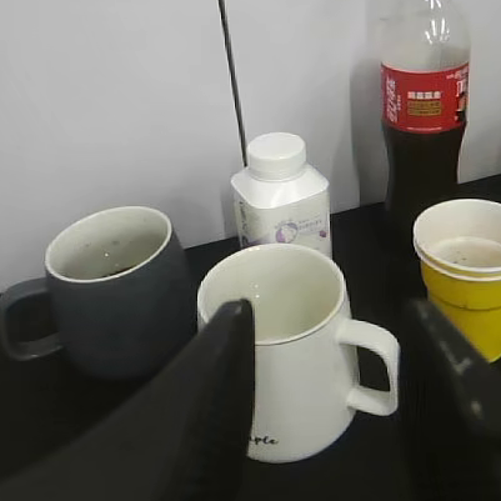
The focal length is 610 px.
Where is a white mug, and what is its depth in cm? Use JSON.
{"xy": [285, 359], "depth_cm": 29.3}
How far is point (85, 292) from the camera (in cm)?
34.0
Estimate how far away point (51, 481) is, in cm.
6.0
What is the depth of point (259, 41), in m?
0.440
